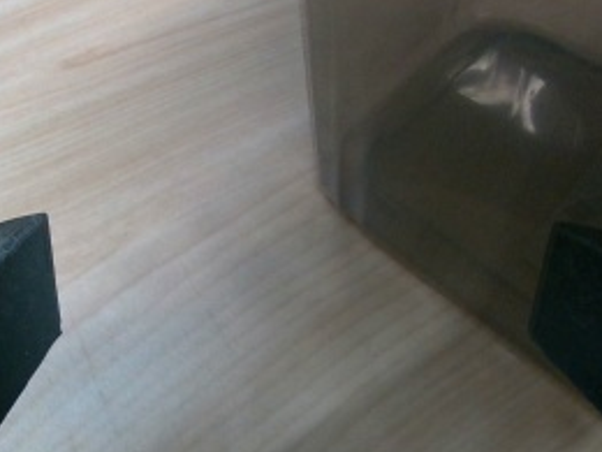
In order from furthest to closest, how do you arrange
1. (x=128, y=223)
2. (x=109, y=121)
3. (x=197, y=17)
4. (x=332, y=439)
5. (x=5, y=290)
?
1. (x=197, y=17)
2. (x=109, y=121)
3. (x=128, y=223)
4. (x=332, y=439)
5. (x=5, y=290)

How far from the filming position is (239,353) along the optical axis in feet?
0.473

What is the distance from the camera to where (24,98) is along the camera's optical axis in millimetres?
191

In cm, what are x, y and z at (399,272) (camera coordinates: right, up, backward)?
(3.0, -1.4, -16.0)

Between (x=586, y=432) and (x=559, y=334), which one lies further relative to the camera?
(x=586, y=432)

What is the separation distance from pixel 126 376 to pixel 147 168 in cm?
7.4

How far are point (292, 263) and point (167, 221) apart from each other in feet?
0.145

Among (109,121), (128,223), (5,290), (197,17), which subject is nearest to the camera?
(5,290)

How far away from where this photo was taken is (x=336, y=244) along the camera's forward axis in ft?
0.536

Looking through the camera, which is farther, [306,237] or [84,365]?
[306,237]

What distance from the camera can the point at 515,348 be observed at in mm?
149

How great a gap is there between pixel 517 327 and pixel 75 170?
0.500 feet

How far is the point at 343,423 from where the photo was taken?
136 millimetres

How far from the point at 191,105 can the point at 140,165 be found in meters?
0.033

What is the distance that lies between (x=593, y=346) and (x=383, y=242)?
8.6 cm

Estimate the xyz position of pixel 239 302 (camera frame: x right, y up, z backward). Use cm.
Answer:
(-1.9, -2.3, -15.2)

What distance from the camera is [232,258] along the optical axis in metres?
0.159

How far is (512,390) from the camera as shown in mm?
144

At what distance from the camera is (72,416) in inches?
5.22

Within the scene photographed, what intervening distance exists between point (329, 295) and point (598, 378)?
0.081m

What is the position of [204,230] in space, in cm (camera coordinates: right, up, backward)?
(-3.2, -0.2, -16.4)

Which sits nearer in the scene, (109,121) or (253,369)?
(253,369)

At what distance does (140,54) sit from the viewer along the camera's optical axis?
205 millimetres
